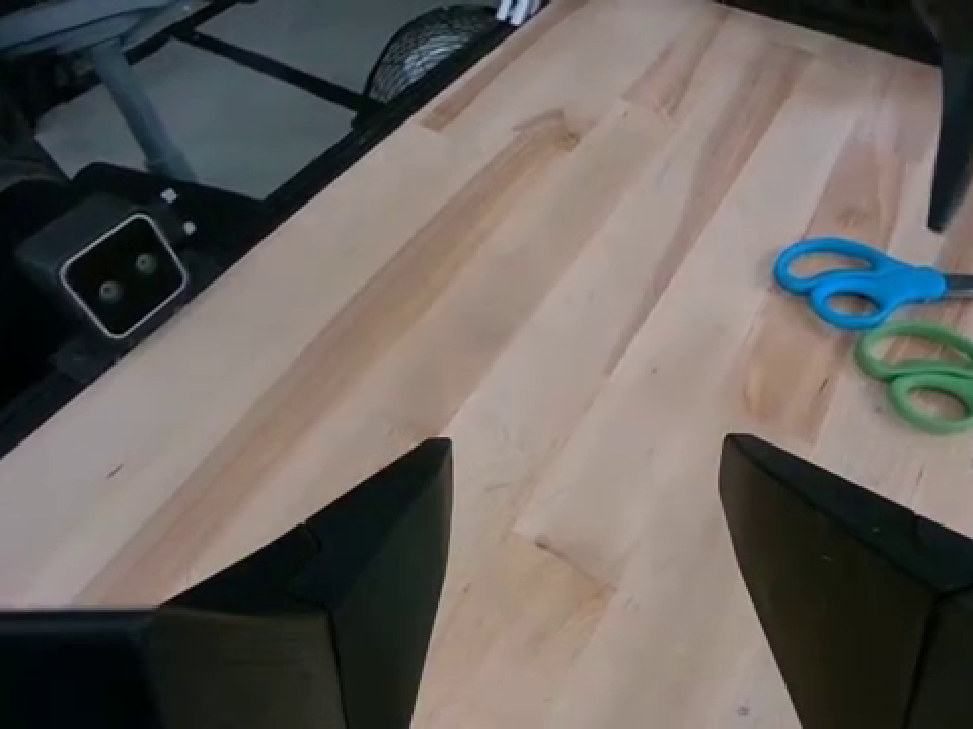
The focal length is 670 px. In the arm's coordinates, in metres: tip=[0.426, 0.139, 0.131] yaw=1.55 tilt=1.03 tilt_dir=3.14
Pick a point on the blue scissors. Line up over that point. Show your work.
Blue scissors: at (868, 282)
Spot straight below the gripper: (581, 676)
Offset right in the image ≈ 0.140 m
Offset up in the image ≈ 0.170 m
Image right, in the arm's axes = (cos(yaw), sin(yaw)) = (cos(1.55), sin(1.55)) = (0.021, 1.000)
Image up, in the arm's axes = (-sin(yaw), cos(yaw)) = (-1.000, 0.021)
Move = offset right × image right + offset up × image up = 0.140 × (0.021, 1.000) + 0.170 × (-1.000, 0.021) = (-0.167, 0.144) m
New position = tip + move = (0.426, 0.139) + (-0.167, 0.144) = (0.259, 0.283) m
Length of the move = √((-0.167)² + 0.144²) = 0.221 m
Lined up before the move (within 0.02 m)? 0.221 ≥ 0.02, so no
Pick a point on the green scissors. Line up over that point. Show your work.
Green scissors: at (967, 381)
Spot straight below the gripper: (581, 676)
Offset right in the image ≈ 0.168 m
Offset up in the image ≈ 0.115 m
Image right, in the arm's axes = (cos(yaw), sin(yaw)) = (cos(1.55), sin(1.55)) = (0.021, 1.000)
Image up, in the arm's axes = (-sin(yaw), cos(yaw)) = (-1.000, 0.021)
Move = offset right × image right + offset up × image up = 0.168 × (0.021, 1.000) + 0.115 × (-1.000, 0.021) = (-0.111, 0.170) m
New position = tip + move = (0.426, 0.139) + (-0.111, 0.170) = (0.315, 0.309) m
Length of the move = √((-0.111)² + 0.170²) = 0.203 m
Lined up before the move (within 0.02 m)? 0.203 ≥ 0.02, so no
